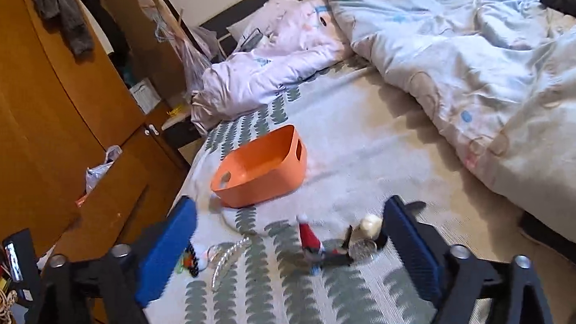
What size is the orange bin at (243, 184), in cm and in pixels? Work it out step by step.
Real size ≈ 19.7 cm
Edge pixels: (214, 192), (305, 150)
Size in pixels = √((305 - 214)² + (192 - 150)²) = 100 px
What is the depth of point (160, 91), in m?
1.802
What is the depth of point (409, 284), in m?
0.214
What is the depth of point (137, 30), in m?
1.496
